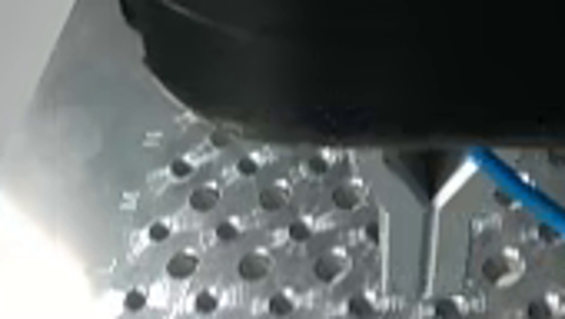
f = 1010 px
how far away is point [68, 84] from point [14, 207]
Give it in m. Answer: ~0.044 m
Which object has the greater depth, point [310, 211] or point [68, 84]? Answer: Point [68, 84] is the farther one.
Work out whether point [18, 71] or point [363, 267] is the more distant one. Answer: Farther: point [18, 71]
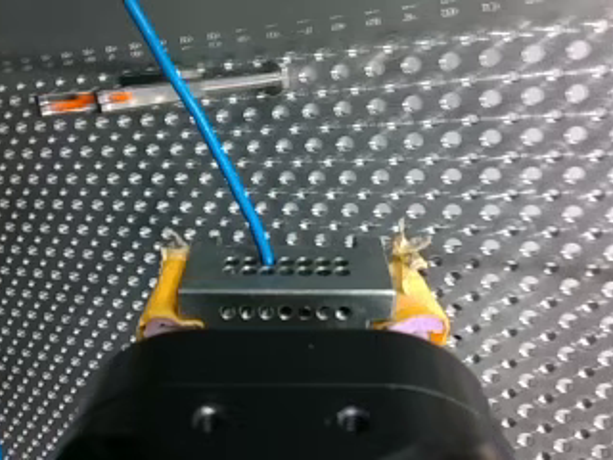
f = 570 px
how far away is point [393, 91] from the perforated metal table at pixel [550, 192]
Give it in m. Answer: ~0.098 m
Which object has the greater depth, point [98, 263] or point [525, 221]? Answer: Point [98, 263] is the farther one.
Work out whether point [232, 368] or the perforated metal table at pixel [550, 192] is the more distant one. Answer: Farther: the perforated metal table at pixel [550, 192]
